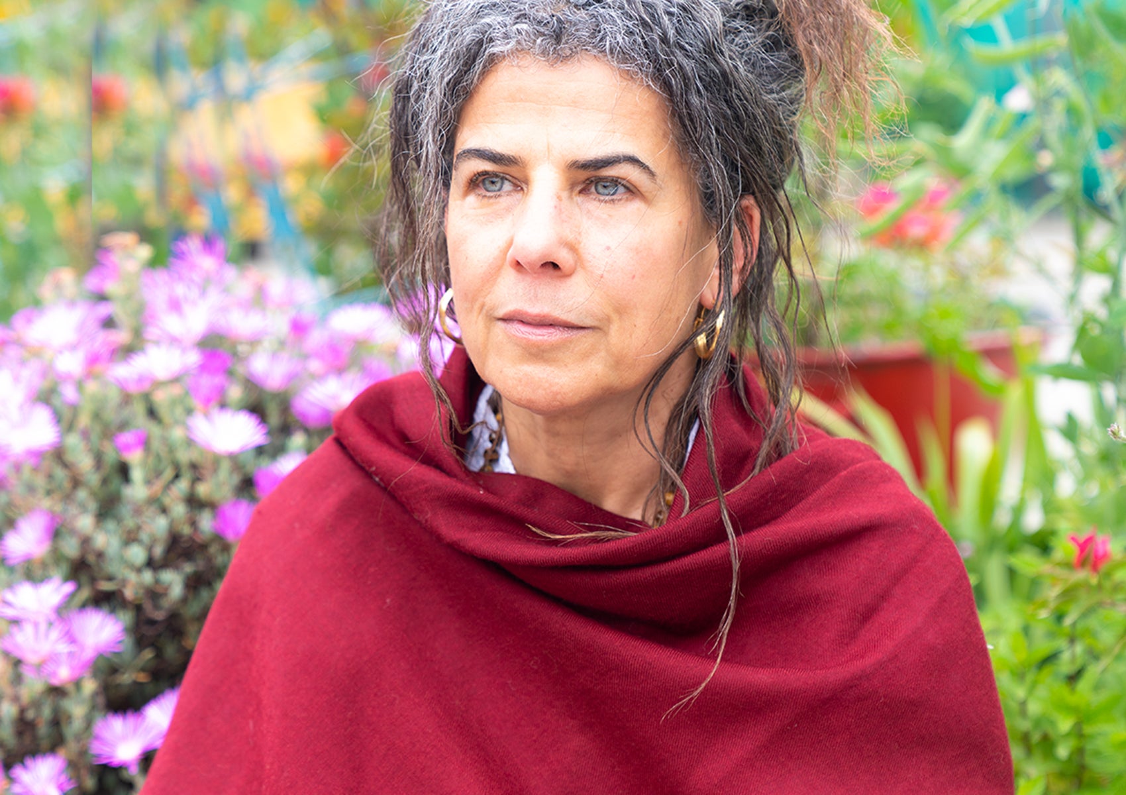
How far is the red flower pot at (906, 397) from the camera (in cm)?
217.8
